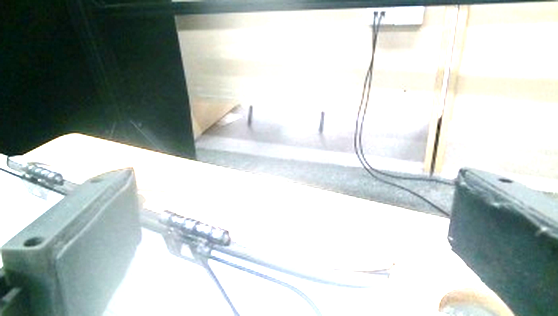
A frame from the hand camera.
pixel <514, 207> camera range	68 millimeters.
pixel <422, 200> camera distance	1273 millimeters.
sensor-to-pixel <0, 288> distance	55 millimeters.
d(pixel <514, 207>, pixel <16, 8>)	1498 millimeters.
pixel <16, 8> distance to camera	1120 millimeters.
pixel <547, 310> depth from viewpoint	65 millimeters.
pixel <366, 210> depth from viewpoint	301 millimeters.
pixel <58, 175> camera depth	171 millimeters.
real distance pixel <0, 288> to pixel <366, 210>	275 millimeters.
